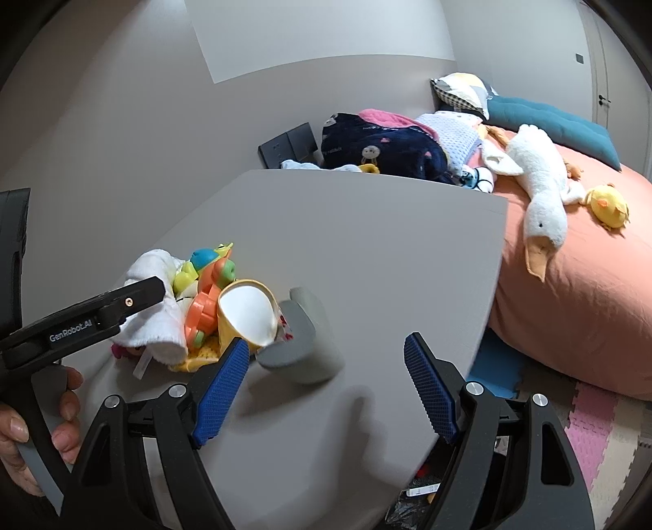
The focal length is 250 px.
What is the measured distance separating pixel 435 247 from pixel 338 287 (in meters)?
0.09

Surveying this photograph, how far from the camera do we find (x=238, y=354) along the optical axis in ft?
0.34

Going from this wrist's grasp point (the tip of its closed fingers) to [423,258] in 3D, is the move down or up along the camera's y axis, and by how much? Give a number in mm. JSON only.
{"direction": "up", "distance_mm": 50}

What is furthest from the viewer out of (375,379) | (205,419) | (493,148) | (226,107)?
(493,148)

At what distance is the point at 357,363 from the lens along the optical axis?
0.15 metres

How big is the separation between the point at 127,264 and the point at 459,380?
502 millimetres

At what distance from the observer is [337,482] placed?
0.10m

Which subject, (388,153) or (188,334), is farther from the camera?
(388,153)

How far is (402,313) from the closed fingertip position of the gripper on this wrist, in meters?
0.07

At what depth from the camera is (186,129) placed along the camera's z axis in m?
0.36

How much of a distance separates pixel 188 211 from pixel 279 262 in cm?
31.1

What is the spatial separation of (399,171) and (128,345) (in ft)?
1.63

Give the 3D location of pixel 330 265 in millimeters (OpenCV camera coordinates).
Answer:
(4, -8, 222)

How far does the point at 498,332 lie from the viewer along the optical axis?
2.251 feet

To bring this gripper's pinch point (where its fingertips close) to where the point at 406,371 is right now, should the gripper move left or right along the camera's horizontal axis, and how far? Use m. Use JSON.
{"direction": "right", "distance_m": 0.048}

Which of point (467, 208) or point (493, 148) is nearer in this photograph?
point (467, 208)

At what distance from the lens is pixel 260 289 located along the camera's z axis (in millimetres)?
185

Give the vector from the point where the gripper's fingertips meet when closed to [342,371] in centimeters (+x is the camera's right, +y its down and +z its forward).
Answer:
(0.9, 2.5, 2.3)

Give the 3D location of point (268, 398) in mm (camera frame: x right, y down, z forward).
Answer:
(-38, 82, 148)

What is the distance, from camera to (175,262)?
0.23 meters

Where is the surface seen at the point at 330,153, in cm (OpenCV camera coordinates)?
(0.9, -29.4, 55.9)

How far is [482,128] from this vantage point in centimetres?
103.1

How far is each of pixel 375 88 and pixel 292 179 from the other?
701mm

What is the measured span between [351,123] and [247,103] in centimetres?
24.7

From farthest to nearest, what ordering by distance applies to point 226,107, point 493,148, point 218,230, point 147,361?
point 493,148 → point 226,107 → point 218,230 → point 147,361

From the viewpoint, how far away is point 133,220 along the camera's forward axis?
341 millimetres

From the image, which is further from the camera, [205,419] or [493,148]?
[493,148]
